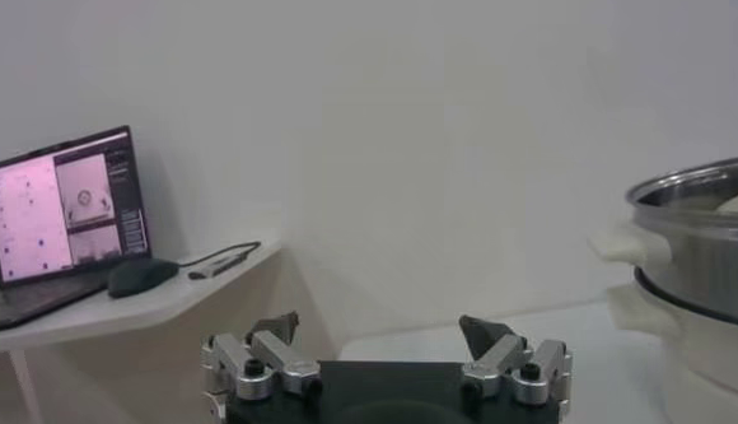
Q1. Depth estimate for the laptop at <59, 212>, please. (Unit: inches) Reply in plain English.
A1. Along the camera's viewing axis, the laptop at <59, 212> is 30.4 inches out.

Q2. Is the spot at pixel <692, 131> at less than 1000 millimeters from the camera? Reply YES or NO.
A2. YES

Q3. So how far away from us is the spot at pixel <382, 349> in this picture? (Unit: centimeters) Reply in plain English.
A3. In camera coordinates, the spot at pixel <382, 349> has a depth of 69.2 centimeters.

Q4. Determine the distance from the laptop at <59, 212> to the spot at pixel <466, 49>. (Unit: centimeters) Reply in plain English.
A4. In the real scene, the laptop at <59, 212> and the spot at pixel <466, 49> are separated by 78.5 centimeters, point to point.

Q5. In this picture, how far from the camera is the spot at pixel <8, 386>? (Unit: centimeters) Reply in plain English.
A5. The z-distance from the camera to the spot at pixel <8, 386> is 93.0 centimeters.

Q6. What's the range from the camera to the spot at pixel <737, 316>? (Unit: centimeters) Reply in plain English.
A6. The depth of the spot at pixel <737, 316> is 27.3 centimeters.

